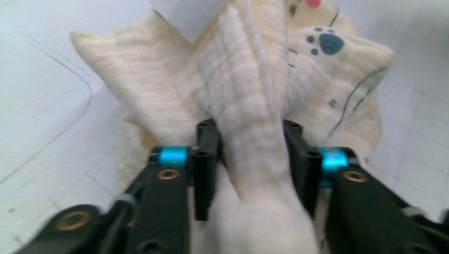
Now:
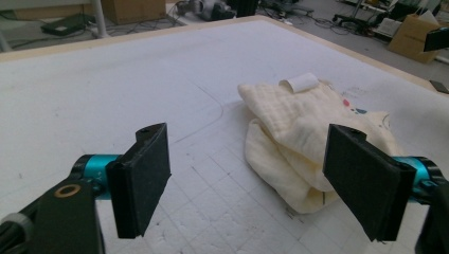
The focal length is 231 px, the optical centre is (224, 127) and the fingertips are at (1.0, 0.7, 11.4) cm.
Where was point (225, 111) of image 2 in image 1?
[94, 97]
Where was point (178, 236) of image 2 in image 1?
out of view
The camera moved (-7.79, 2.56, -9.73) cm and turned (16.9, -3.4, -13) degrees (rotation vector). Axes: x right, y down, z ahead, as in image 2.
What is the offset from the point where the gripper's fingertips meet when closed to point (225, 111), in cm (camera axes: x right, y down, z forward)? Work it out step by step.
In image 1: (94, 97)
Lens distortion: small
Without the rotation = (94, 97) rotated by (-16.9, 3.4, 13) degrees = (115, 139)
Disparity in x = 115 - 225 = -110 px
Pixels from centre = 115 - 224 = -109 px
Depth = (focal length * move right - pixels from centre * move ahead) / disparity = (231 * (-7.79) - (-109) * (-9.73)) / (-110) = (-1799.49 - 1060.57) / (-110) = -2860.06 / (-110) = 26.0 cm
Right of the camera ≈ 0.0 cm
Down from the camera ≈ -1.7 cm
Offset = (right, down, depth) - fingertips = (0.0, -1.7, 26.0) - (1.0, 0.7, 11.4) = (-1.0, -2.4, 14.6) cm
Would the fingertips close on that exact spot? no
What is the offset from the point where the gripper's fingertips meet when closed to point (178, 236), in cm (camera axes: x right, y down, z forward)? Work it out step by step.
In image 1: out of view, so can't triangulate
Depth ≈ 15.1 cm
Right of the camera = (x - centre x) * depth / focal length = (178 - 224) * 15.1 / 231 = -3.0 cm
Down from the camera = (y - centre y) * depth / focal length = (236 - 127) * 15.1 / 231 = 7.1 cm
Offset = (right, down, depth) - fingertips = (-3.0, 7.1, 15.1) - (1.0, 0.7, 11.4) = (-4.0, 6.4, 3.7) cm
Would the fingertips close on that exact spot? no
